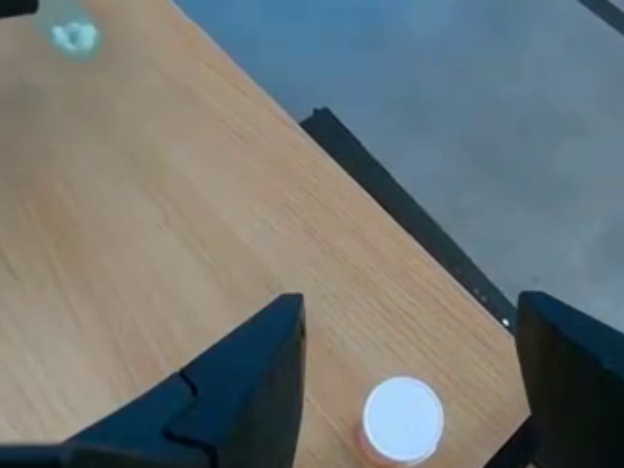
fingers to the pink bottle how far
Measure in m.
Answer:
~0.100 m
